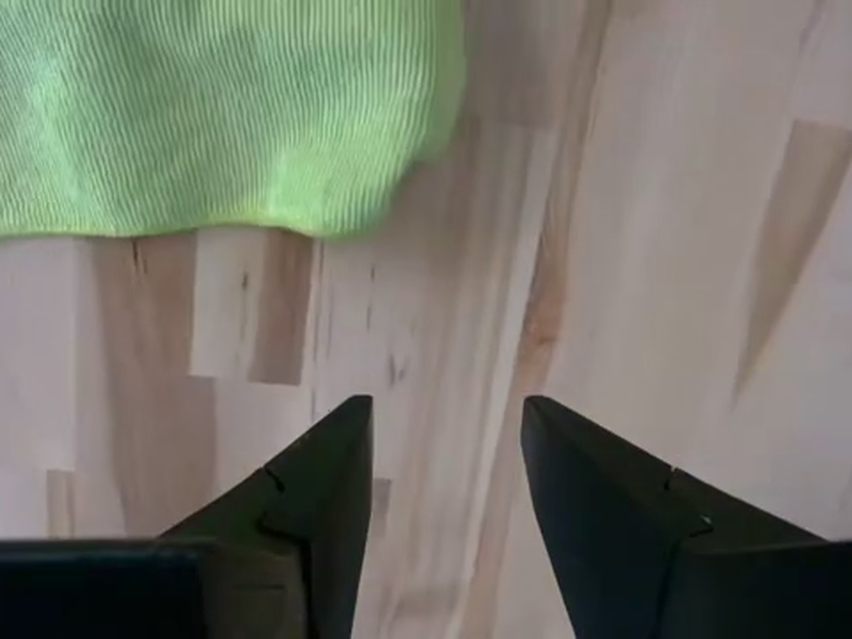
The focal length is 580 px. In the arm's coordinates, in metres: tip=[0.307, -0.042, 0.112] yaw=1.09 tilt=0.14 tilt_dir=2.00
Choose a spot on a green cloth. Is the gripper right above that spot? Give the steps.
Green cloth: at (171, 116)
Spot straight below the gripper: (404, 299)
Error right in the picture ≈ -0.083 m
Error up in the picture ≈ 0.070 m
Picture right, in the arm's axes = (cos(yaw), sin(yaw)) = (cos(1.09), sin(1.09)) = (0.462, 0.887)
Picture up, in the arm's axes = (-sin(yaw), cos(yaw)) = (-0.887, 0.462)
Move = error right × picture right + error up × picture up = -0.083 × (0.462, 0.887) + 0.070 × (-0.887, 0.462) = (-0.100, -0.041) m
Target = tip + move = (0.307, -0.042) + (-0.100, -0.041) = (0.207, -0.083) m
Distance to move = √((-0.100)² + (-0.041)²) = 0.108 m
Lined up (within 0.02 m)? 0.108 ≥ 0.02, so no
